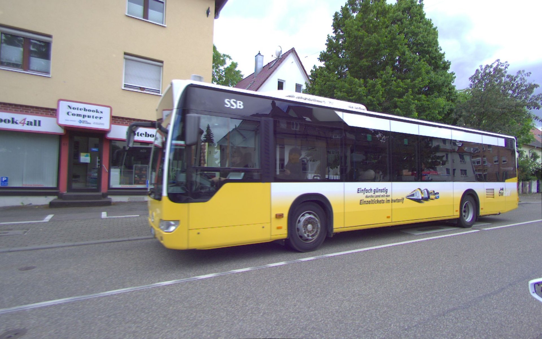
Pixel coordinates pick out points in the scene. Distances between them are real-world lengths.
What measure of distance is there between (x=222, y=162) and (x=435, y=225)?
7.28 meters

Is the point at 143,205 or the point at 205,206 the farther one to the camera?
the point at 143,205

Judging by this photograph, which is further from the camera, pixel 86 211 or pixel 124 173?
pixel 124 173

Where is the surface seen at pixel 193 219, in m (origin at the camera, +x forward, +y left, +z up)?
(5.26, 1.50, -0.88)

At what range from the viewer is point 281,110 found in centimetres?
500

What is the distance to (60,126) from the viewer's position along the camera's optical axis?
9.13 meters

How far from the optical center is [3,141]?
934 cm

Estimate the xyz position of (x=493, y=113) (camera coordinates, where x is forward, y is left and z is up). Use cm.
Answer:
(1476, -1170, 295)

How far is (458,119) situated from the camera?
14.0 m

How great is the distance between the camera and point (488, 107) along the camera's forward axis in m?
13.7

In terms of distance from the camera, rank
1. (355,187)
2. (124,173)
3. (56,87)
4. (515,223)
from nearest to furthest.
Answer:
(355,187), (515,223), (56,87), (124,173)

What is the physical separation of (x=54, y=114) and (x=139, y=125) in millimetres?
2762

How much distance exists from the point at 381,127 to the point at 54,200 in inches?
430

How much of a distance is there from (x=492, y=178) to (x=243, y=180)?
8622 millimetres

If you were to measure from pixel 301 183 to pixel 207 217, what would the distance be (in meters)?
1.86

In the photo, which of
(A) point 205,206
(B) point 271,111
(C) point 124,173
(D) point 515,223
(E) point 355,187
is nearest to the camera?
(A) point 205,206

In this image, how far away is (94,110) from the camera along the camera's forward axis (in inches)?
384

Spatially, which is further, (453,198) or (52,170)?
(52,170)

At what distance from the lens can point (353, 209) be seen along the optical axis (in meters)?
5.89

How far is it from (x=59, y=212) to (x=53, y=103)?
380cm

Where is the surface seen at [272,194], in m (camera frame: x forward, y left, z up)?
(4.91, 0.01, -0.39)

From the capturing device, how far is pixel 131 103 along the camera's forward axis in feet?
36.0

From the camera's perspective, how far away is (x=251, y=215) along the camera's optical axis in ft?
15.4
